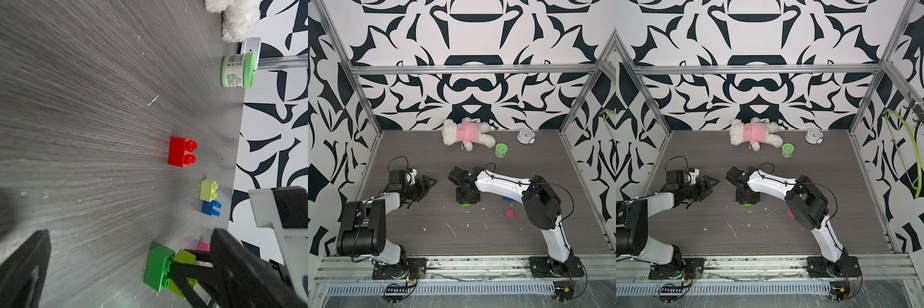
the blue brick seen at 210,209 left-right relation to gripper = Right
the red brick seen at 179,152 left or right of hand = Right
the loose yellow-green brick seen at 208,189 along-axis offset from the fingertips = 21.6 cm
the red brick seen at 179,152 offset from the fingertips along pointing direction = 13.3 cm
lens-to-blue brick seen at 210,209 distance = 38.3 cm
